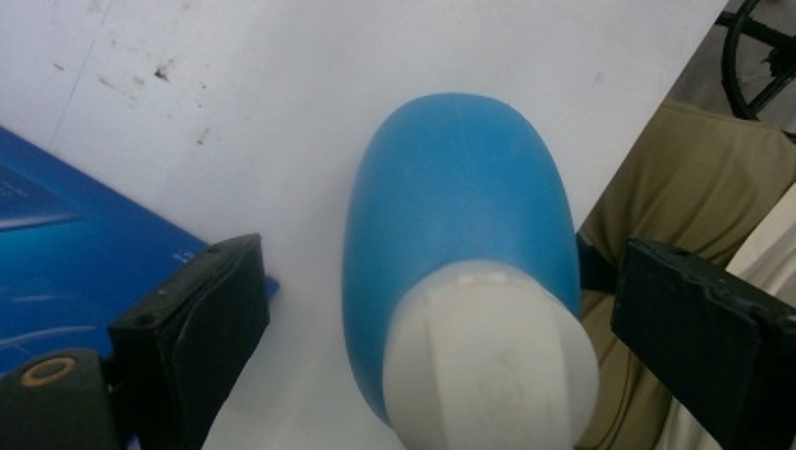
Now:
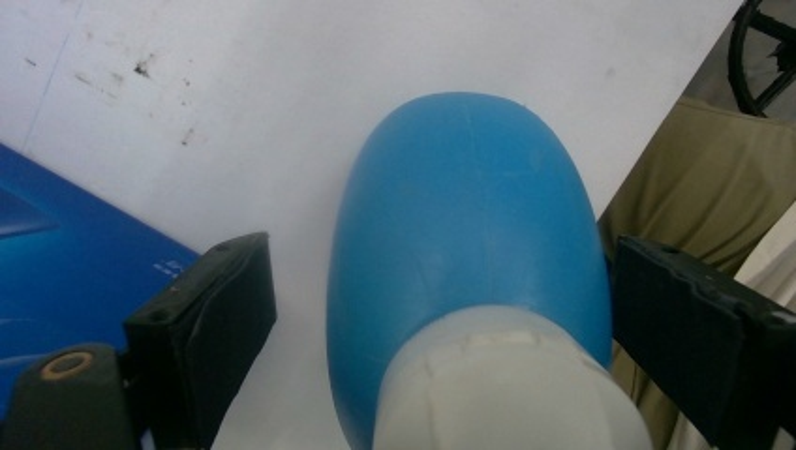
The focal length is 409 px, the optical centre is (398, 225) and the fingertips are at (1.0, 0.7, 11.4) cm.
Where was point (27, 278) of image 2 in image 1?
[61, 262]
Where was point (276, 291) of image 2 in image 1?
[285, 282]
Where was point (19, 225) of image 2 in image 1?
[50, 216]
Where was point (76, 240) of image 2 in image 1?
[101, 231]
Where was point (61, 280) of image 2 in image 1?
[90, 265]
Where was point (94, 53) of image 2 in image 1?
[118, 58]
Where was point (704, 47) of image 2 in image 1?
[687, 53]
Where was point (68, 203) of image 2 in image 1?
[91, 197]
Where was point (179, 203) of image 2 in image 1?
[194, 198]
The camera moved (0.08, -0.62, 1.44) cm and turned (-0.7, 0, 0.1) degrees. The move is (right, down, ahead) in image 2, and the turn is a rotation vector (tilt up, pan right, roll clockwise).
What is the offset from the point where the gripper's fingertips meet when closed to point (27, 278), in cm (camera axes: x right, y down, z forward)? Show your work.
Same point in image 1: (61, 262)
Lens distortion: small
Without the rotation = (61, 262) rotated by (0.7, 0, -0.1) degrees = (61, 258)
Shift in x = 61 - 27 = 34 px
Pixels from centre = 61 - 398 = -337 px
Depth = (focal length * move right - pixels from centre * move ahead) / shift = (409 * 0.08 - (-337) * 1.44) / 34 = (32.72 - (-485.28)) / 34 = 518 / 34 = 15.2 cm
Right of the camera: about -14.0 cm
Down from the camera: about 2.0 cm
From the fingertips = (right, down, depth) - fingertips = (-14.0, 2.0, 15.2) - (1.0, 0.7, 11.4) = (-15.0, 1.3, 3.8) cm
Is that point where the fingertips would close? no
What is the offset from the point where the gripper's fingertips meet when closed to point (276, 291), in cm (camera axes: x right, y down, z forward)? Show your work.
Same point in image 1: (285, 282)
Lens distortion: small
Without the rotation = (285, 282) rotated by (0.7, 0, -0.1) degrees = (285, 277)
Shift in y = 277 - 291 = -14 px
Pixels from centre = 277 - 225 = 52 px
Depth = (focal length * move down - pixels from centre * move ahead) / shift = (409 * (-0.62) - 52 * 1.44) / (-14) = (-253.58 - 74.88) / (-14) = -328.46 / (-14) = 23.5 cm
Right of the camera = (x - centre x) * depth / focal length = (276 - 398) * 23.5 / 409 = -7.0 cm
Down from the camera = (y - centre y) * depth / focal length = (291 - 225) * 23.5 / 409 = 3.8 cm
From the fingertips = (right, down, depth) - fingertips = (-7.0, 3.8, 23.5) - (1.0, 0.7, 11.4) = (-8.0, 3.1, 12.1) cm
Is that point where the fingertips would close? no
